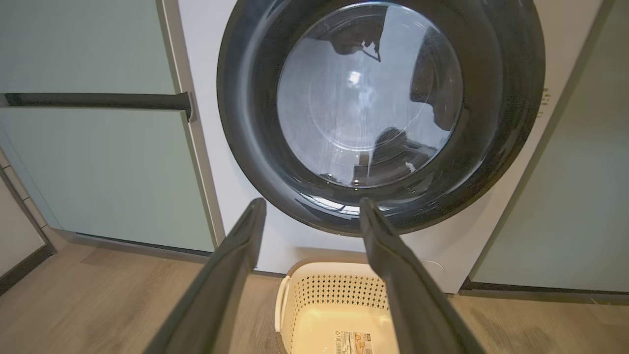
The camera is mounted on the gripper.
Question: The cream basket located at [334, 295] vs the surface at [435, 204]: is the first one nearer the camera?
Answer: no

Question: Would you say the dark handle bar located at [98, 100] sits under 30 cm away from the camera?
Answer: no

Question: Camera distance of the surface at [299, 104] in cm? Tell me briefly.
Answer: It's about 43.2 cm away.

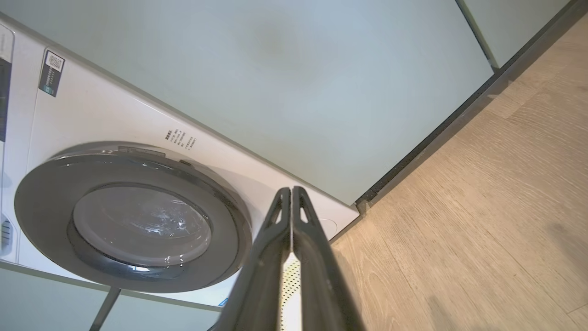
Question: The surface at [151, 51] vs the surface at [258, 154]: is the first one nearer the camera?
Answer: yes

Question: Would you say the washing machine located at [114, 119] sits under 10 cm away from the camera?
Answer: no

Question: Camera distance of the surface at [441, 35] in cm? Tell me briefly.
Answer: It's about 38.4 cm away.

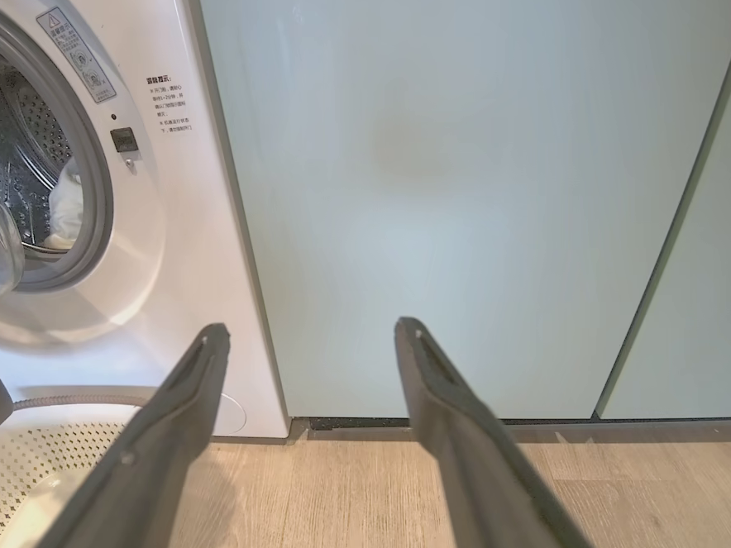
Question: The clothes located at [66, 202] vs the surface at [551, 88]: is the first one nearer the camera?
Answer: no

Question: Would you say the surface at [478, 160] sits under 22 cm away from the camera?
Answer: no

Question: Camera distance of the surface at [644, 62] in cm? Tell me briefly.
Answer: It's about 34.2 cm away.

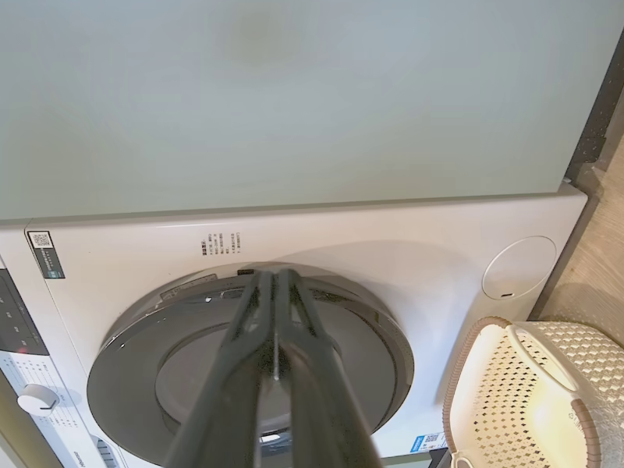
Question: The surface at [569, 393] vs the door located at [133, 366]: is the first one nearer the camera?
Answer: yes

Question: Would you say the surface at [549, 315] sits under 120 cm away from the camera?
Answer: yes

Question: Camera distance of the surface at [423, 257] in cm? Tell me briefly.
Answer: It's about 52.0 cm away.

